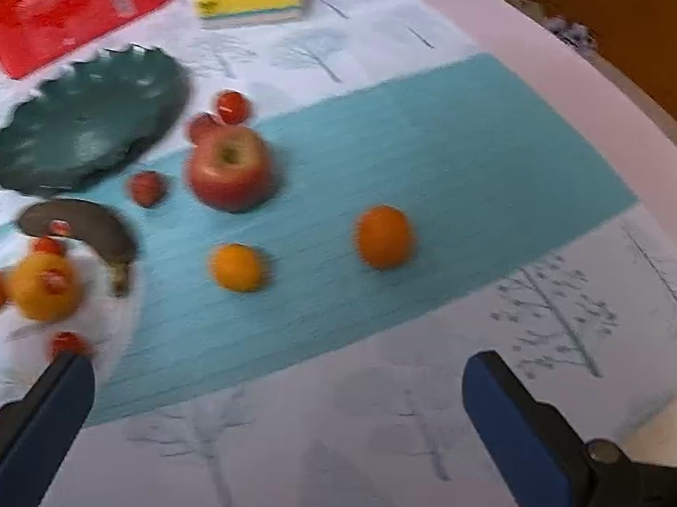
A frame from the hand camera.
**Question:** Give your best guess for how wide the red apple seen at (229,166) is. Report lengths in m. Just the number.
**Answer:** 0.062

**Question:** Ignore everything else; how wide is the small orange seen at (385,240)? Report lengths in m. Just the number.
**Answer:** 0.037

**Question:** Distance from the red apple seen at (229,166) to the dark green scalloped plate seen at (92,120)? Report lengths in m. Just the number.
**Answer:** 0.240

